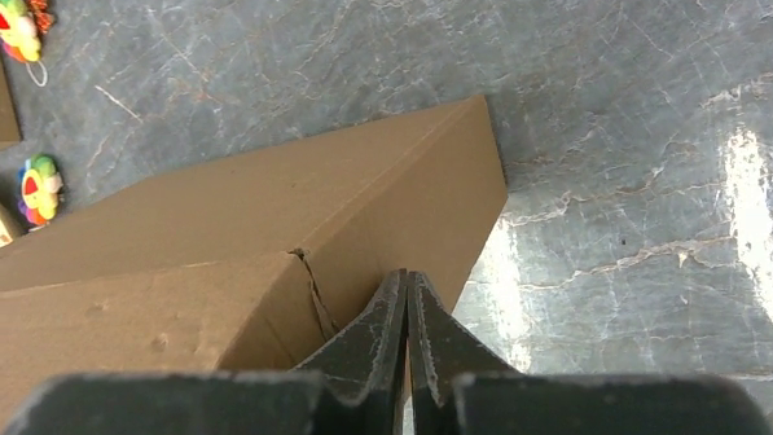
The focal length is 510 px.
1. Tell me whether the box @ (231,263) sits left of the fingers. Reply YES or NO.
YES
